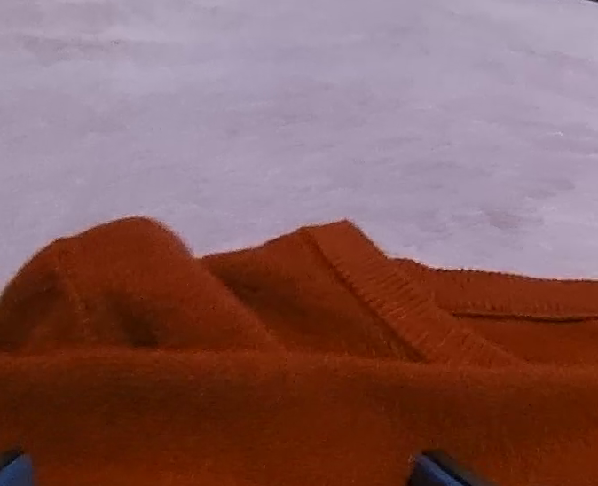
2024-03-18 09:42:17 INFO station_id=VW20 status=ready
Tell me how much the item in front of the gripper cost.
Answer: I can't tell what it cost from a photo.
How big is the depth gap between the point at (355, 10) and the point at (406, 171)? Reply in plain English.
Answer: The camera's distance to the point at (355, 10) is greater than its distance to the point at (406, 171) by 17.9 cm.
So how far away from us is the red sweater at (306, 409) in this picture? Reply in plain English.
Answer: The red sweater at (306, 409) is at a depth of 15.0 cm.
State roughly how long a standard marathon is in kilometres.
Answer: A standard marathon is about 42.2 kilometres long.
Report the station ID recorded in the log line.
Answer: The station ID is VW20.
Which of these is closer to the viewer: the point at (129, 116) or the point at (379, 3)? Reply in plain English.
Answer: In the comparison between the point at (129, 116) and the point at (379, 3), the closer to the camera is the point at (129, 116).
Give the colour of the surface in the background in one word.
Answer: Lilac
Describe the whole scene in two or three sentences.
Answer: A rusty orange-red knitted garment with ribbed edging lies in folds across the lower part of the view. Behind it is a pale lilac-grey surface with faint mottled marks. The blue and black tips of a gripper show at the bottom edge.
